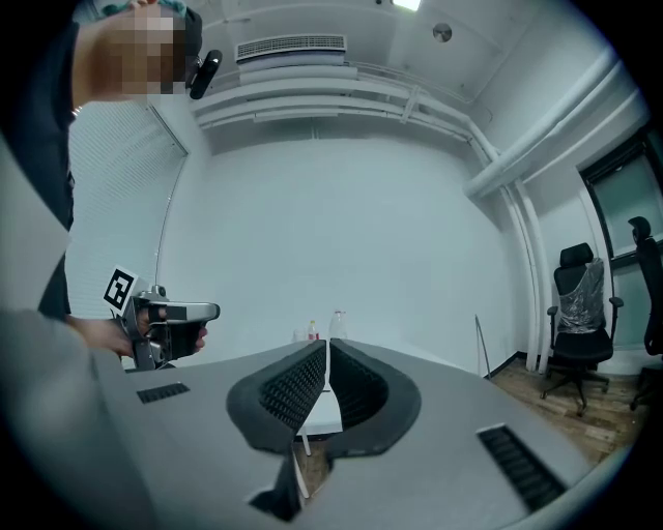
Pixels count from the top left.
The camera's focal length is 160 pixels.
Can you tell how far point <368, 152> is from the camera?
Roughly 56.7 in
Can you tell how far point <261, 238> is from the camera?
Roughly 45.2 in
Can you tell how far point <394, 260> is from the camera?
Roughly 47.9 in
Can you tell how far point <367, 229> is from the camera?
Roughly 49.3 in
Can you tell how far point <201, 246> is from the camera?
Roughly 43.2 in
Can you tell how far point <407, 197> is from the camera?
Roughly 53.3 in
